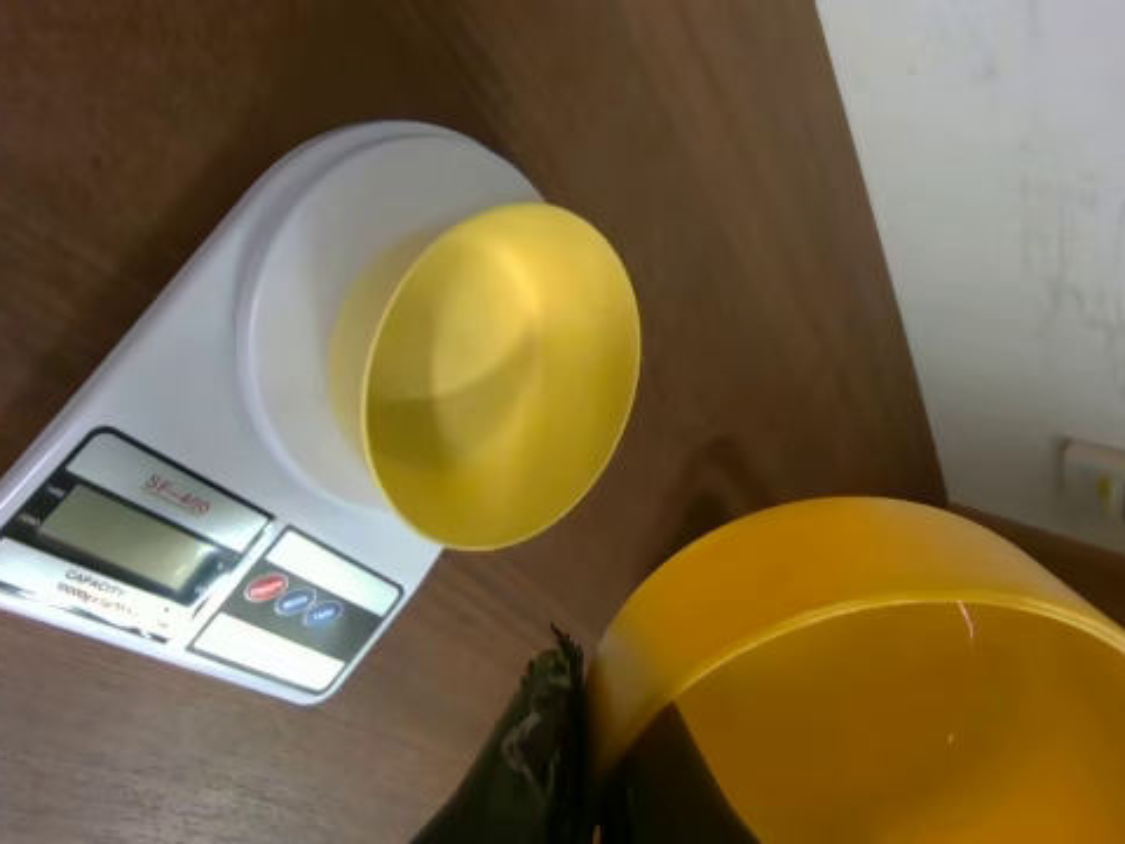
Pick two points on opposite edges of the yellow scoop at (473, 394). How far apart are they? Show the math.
True size ≈ 11.4 cm
Opposite edges: (369, 464), (632, 288)
Size in pixels = sqrt((632 - 369)^2 + (464 - 288)^2) = 316 px
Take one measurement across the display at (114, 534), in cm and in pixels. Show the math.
True size ≈ 4.8 cm
Opposite edges: (57, 508), (195, 572)
Size in pixels = sqrt((195 - 57)^2 + (572 - 508)^2) = 152 px
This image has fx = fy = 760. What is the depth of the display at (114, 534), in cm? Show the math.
Distance = focal length * true size / size in pixels = 760 * 4.8 / 152 = 24.0 cm
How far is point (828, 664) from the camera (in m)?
0.108
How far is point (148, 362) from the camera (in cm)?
23.0
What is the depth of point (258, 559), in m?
0.276
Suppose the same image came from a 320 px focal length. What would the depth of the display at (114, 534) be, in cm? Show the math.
Distance = focal length * true size / size in pixels = 320 * 4.8 / 152 = 10.1 cm
